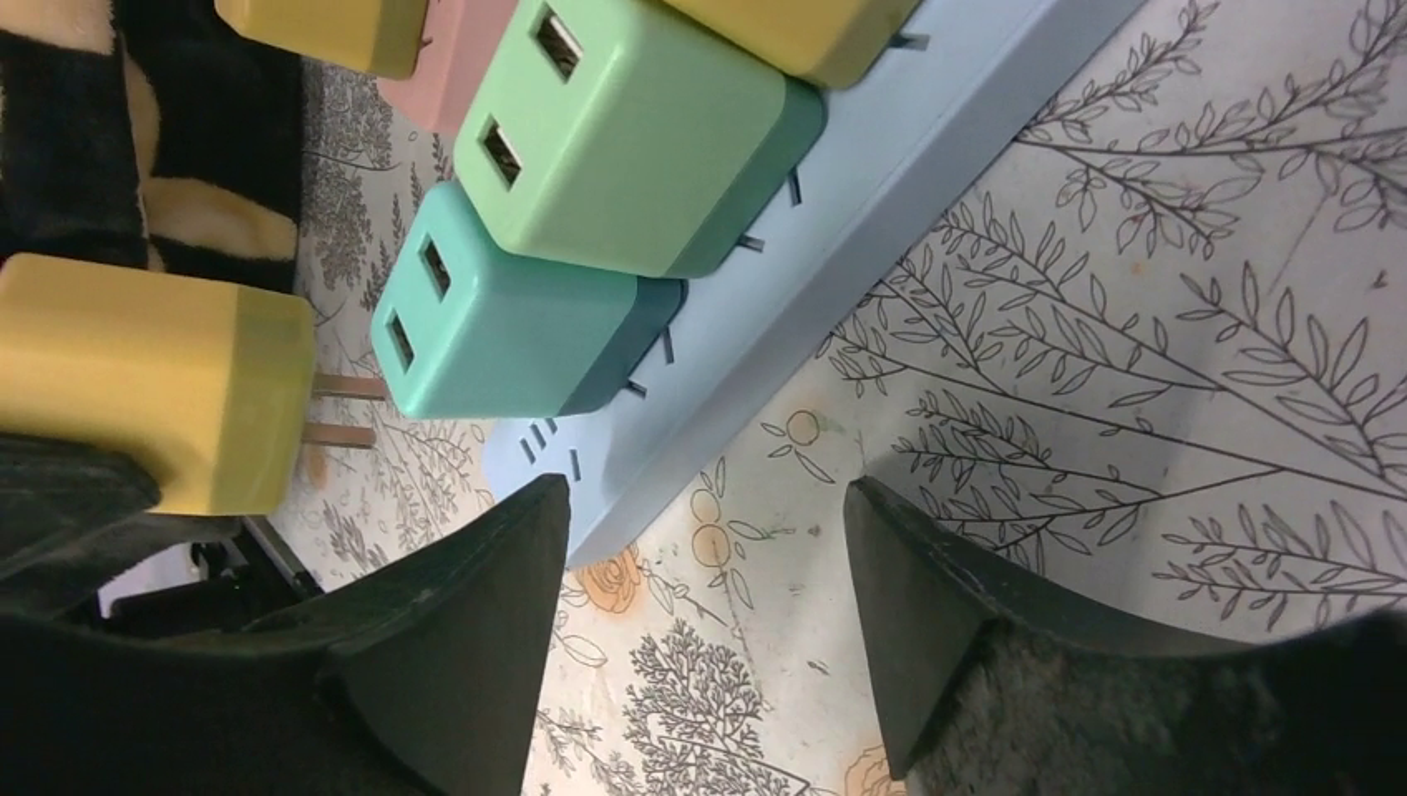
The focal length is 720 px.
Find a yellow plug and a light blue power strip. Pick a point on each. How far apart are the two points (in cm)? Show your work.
Yellow plug: pixel (153, 360), depth ~ 11.5 cm
Light blue power strip: pixel (925, 123), depth ~ 11.0 cm
Offset in the image plane ~ 12.9 cm
Depth offset = 11.5 - 11.0 = 0.5 cm
Total distance = sqrt(offset in the image plane**2 + depth offset**2) = sqrt(12.9**2 + 0.5**2) = 12.9 cm
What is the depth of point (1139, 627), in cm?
7.4
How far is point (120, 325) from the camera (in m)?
0.11
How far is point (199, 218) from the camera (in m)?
0.31
